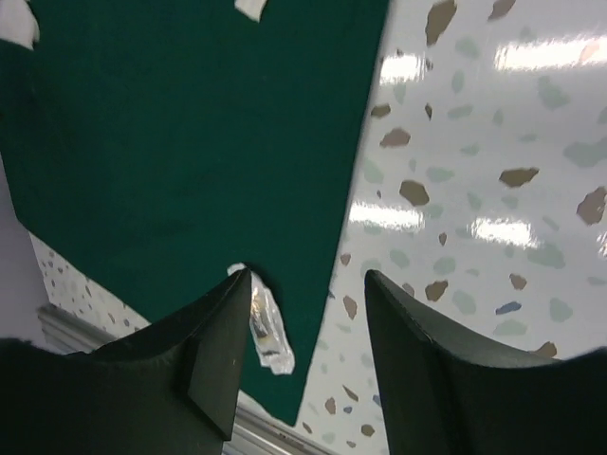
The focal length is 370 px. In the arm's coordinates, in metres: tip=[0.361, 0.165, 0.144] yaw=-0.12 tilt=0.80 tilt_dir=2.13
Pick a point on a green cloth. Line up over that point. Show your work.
Green cloth: pixel (180, 135)
Spot straight below the gripper: (414, 214)
Error right in the picture ≈ -0.225 m
Error up in the picture ≈ 0.050 m
Picture right, in the arm's axes = (cos(yaw), sin(yaw)) = (cos(-0.12), sin(-0.12)) = (0.993, -0.120)
Picture up, in the arm's axes = (-sin(yaw), cos(yaw)) = (0.120, 0.993)
Move = error right × picture right + error up × picture up = -0.225 × (0.993, -0.120) + 0.050 × (0.120, 0.993) = (-0.217, 0.077) m
New position = tip + move = (0.361, 0.165) + (-0.217, 0.077) = (0.144, 0.242) m
Length of the move = √((-0.217)² + 0.077²) = 0.230 m
Already lined up (within 0.02 m)? 0.230 ≥ 0.02, so no
